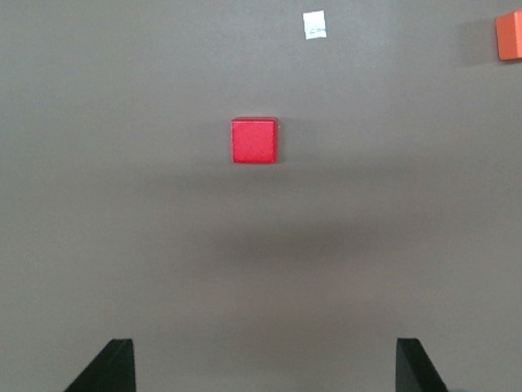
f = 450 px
**What width must the gripper clear to close on the red block seen at [253, 133]?**
5.0cm

